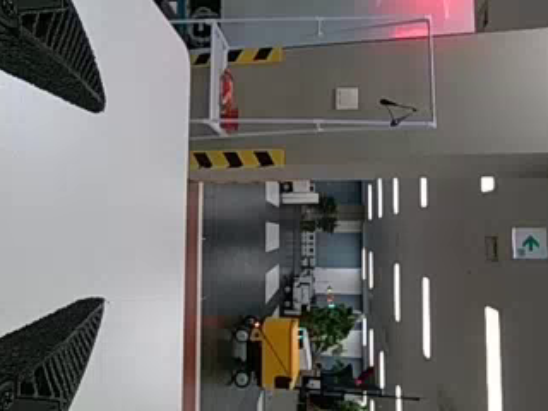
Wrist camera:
From where the picture was taken, the point at (389, 160) is about 2.17 metres away.
Checking the point at (144, 40) against the point at (533, 242), the farther from the camera turns out to be the point at (533, 242).
The camera is separated from the point at (190, 45) by 2.33 metres.
In the depth comparison of the point at (372, 101) and the point at (418, 303), the closer one is the point at (372, 101).
From the point at (389, 160) to the point at (144, 40) it is 1.89 metres.
